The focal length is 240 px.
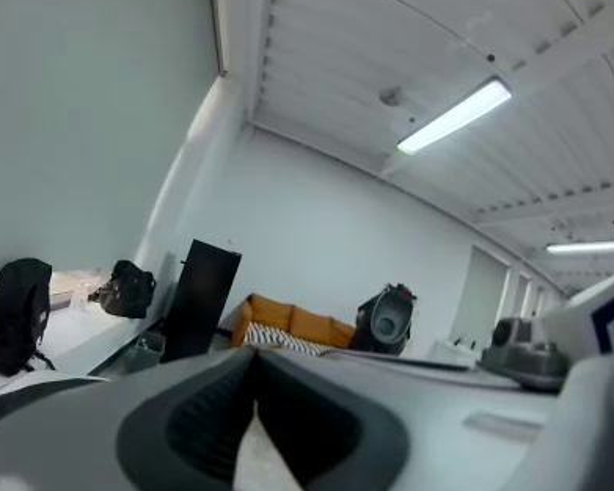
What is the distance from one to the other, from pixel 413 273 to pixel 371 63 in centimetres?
282.6

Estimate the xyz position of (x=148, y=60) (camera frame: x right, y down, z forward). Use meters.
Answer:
(-0.726, -0.920, 0.788)

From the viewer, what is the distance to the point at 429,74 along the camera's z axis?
1681mm

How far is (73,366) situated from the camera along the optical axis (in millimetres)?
703

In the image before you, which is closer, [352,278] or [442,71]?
[442,71]

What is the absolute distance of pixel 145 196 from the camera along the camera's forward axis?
1.362 metres

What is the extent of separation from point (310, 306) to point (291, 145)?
217.1 cm

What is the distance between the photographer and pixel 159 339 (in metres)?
1.393

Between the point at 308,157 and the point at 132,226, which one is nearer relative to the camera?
the point at 132,226

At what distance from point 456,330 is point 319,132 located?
3869 mm

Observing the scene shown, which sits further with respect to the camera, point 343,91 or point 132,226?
point 343,91

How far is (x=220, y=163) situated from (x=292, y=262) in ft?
4.872

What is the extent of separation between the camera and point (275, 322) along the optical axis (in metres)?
2.646

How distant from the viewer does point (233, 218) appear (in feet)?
9.139

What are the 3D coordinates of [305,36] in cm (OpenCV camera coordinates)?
(7.5, -175.4, 161.3)

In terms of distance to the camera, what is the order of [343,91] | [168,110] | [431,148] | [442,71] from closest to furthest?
[168,110]
[442,71]
[343,91]
[431,148]

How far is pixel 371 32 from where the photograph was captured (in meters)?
1.441

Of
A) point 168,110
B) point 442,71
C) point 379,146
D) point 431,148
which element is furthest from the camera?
point 379,146

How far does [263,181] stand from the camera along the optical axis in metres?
2.930

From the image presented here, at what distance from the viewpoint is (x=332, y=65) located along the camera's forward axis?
1.881 metres

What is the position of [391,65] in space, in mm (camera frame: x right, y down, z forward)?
(787, -1494, 1711)

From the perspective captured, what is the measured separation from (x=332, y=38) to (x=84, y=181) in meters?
2.064

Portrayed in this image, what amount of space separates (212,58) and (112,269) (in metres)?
1.809
